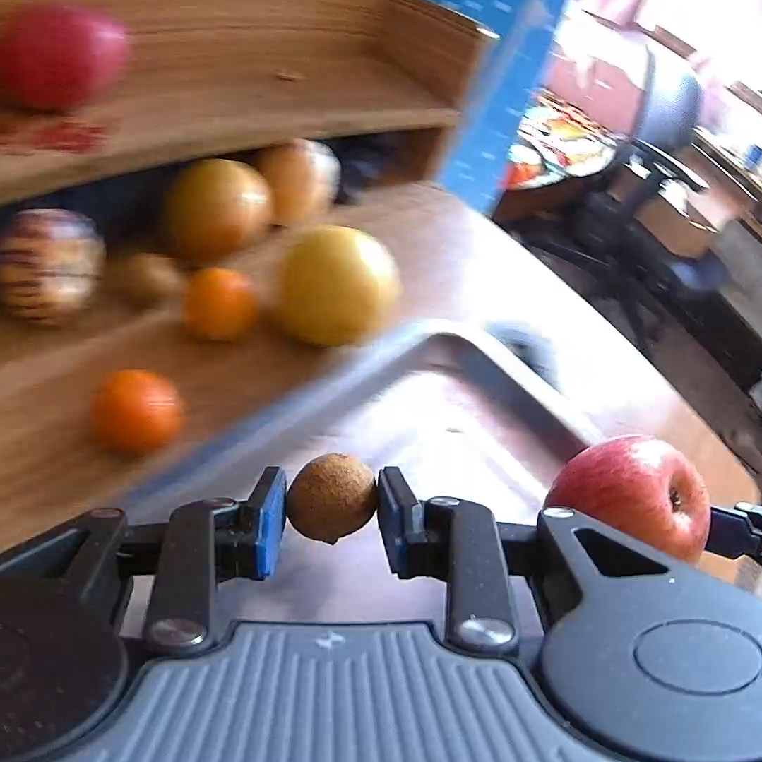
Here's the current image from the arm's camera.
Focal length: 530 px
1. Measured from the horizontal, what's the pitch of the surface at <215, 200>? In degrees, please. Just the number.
31
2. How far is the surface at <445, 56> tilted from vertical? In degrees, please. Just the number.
0
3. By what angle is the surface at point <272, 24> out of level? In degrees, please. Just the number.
86
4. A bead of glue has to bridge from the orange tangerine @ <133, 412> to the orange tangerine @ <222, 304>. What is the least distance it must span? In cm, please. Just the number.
4.3
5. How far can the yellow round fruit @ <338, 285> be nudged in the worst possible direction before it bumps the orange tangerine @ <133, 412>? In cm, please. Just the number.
6.6
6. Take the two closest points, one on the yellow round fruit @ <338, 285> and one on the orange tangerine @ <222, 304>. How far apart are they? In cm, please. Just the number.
0.9
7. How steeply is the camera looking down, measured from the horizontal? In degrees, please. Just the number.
47
